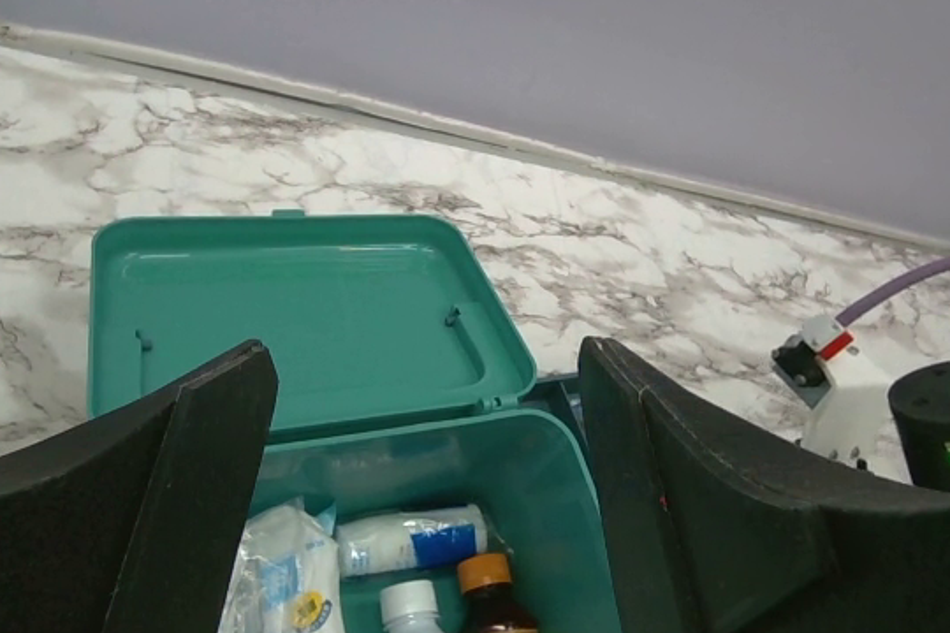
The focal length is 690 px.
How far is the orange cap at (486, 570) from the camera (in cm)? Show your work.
Real size ≈ 2.8 cm
Edge pixels: (458, 576), (508, 566)
Apparent size = √((508 − 458)² + (576 − 566)²) = 51 px
Depth = focal length × real size / apparent size = 690 × 2.8 / 51 = 37.9 cm
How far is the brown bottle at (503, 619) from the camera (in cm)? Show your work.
Real size ≈ 3.5 cm
Edge pixels: (462, 628), (527, 614)
Apparent size = √((527 − 462)² + (628 − 614)²) = 66 px
Depth = focal length × real size / apparent size = 690 × 3.5 / 66 = 36.6 cm
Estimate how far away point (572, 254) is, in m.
0.604
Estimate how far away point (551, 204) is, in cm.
63.7
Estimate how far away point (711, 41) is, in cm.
61.3
